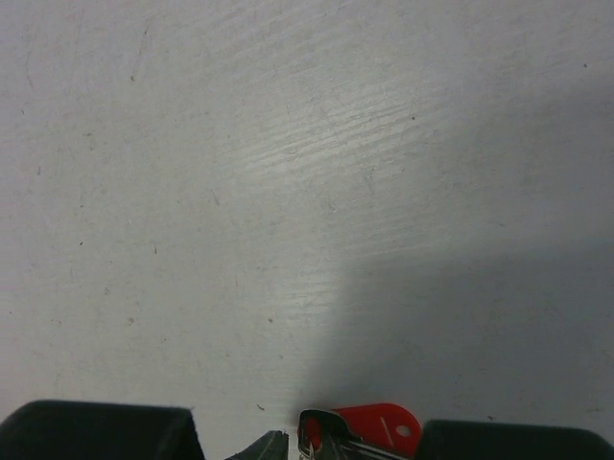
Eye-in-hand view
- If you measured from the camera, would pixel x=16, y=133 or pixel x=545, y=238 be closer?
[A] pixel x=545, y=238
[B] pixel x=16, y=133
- A
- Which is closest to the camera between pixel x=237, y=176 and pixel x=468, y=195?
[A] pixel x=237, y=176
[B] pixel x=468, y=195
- B
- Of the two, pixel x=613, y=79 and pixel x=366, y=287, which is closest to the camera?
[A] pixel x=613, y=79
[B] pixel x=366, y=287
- A
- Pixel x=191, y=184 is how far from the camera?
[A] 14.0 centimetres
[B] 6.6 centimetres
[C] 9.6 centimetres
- A
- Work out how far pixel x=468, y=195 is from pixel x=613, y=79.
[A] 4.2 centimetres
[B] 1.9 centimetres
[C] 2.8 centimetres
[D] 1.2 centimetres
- A
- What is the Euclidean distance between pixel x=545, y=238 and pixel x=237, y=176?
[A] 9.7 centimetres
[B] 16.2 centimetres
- A
